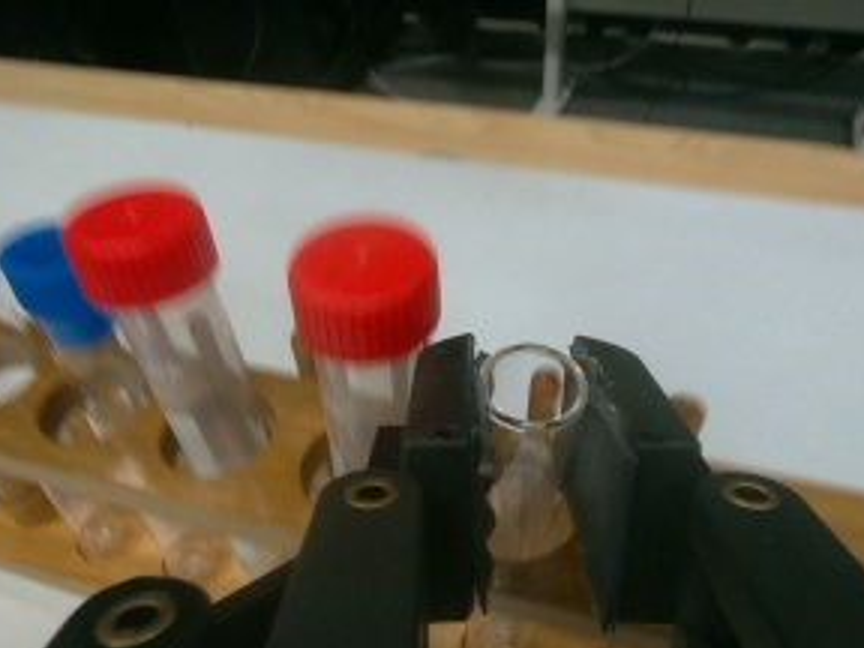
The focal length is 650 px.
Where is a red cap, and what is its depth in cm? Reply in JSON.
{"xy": [364, 283], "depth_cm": 7.3}
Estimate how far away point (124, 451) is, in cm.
12.6
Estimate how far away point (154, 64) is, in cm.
150.2
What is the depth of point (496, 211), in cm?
32.2
